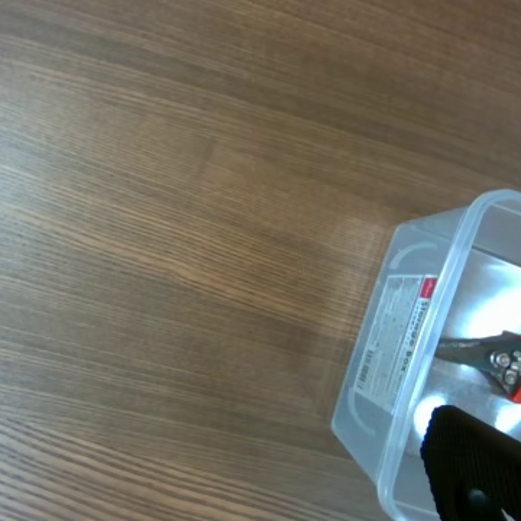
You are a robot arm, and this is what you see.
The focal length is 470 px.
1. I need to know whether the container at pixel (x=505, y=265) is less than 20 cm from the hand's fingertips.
no
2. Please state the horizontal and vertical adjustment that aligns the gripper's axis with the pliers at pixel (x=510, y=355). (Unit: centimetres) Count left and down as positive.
[-22.4, 14.1]
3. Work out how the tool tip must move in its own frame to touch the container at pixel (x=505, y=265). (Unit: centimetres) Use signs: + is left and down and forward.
[-22.7, 8.6, 24.7]
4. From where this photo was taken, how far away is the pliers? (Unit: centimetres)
34.4
